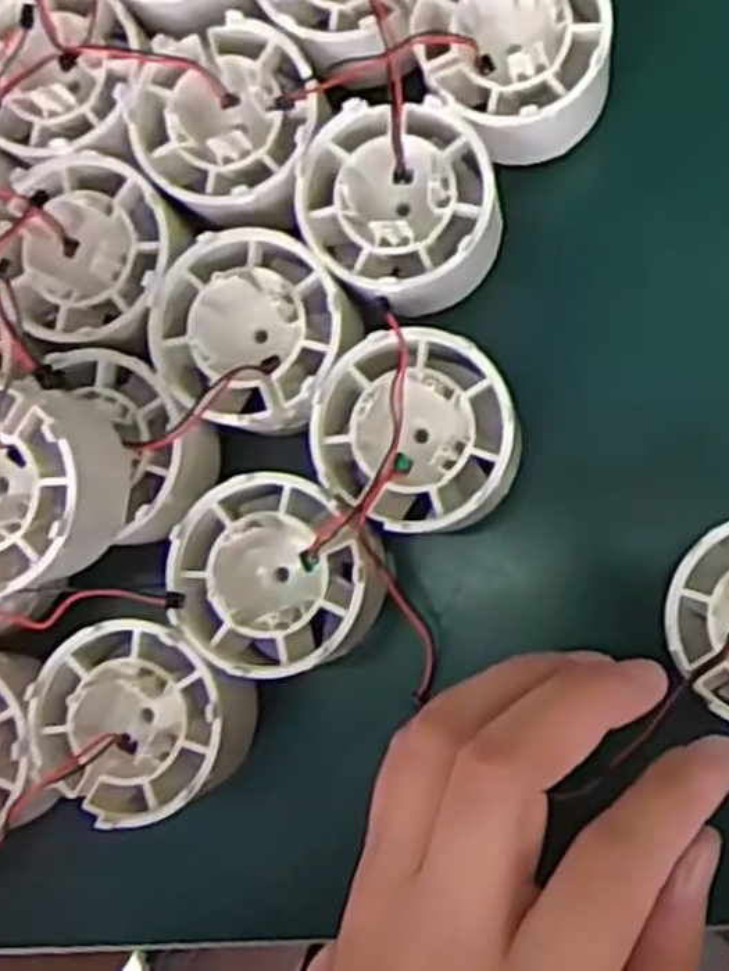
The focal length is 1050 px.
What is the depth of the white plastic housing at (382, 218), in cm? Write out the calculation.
Endpoints: (411, 104), (411, 319)
Real size ≈ 5.9 cm
Apparent size = 319 − 104 = 215 px
Distance from the camera = focal length × real size ÷ apparent size = 1050 × 5.9 ÷ 215 = 28.8 cm
